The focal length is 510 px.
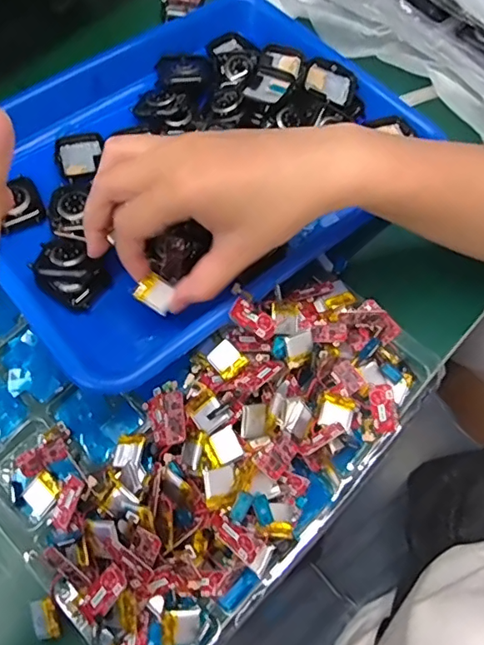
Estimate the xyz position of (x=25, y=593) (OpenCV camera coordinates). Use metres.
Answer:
(-0.123, 0.153, 0.283)

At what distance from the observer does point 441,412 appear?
553 mm

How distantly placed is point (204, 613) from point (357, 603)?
208 mm

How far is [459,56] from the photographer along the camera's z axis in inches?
16.69

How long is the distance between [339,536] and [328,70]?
1.383ft

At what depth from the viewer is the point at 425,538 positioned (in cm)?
40.7

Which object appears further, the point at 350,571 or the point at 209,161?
the point at 350,571

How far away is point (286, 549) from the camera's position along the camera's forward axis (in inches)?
11.34

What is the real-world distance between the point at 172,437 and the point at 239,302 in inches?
3.45

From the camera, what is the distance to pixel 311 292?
34.6 centimetres

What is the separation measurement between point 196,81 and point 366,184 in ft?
0.664

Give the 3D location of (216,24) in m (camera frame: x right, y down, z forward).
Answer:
(-0.024, -0.258, 0.438)

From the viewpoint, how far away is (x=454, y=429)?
55.3 cm

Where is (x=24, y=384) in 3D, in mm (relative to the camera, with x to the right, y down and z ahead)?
(-140, 40, 319)

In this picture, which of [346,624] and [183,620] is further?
[346,624]

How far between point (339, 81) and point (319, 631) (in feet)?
1.466

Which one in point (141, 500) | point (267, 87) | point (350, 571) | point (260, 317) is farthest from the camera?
point (350, 571)

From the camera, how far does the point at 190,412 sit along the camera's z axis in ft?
0.964

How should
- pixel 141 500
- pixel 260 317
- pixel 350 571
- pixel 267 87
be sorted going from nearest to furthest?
pixel 141 500 → pixel 260 317 → pixel 267 87 → pixel 350 571

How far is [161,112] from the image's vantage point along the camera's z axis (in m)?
0.384

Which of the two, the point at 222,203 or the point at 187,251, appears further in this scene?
the point at 187,251

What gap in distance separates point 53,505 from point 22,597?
5.2 centimetres

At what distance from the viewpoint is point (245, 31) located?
1.455 ft
